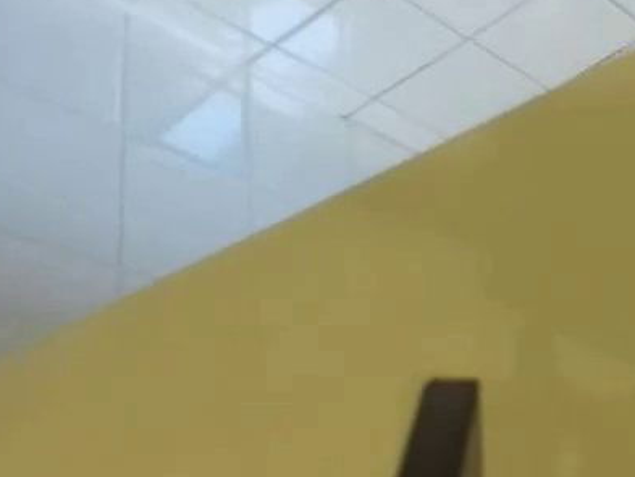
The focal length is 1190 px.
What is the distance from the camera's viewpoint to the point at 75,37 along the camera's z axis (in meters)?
0.888

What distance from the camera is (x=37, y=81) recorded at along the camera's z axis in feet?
2.787

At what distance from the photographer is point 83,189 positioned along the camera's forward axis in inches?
32.94

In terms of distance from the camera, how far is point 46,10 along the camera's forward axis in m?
0.879

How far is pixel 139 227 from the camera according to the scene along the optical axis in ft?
2.813

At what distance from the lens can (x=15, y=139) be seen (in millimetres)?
818
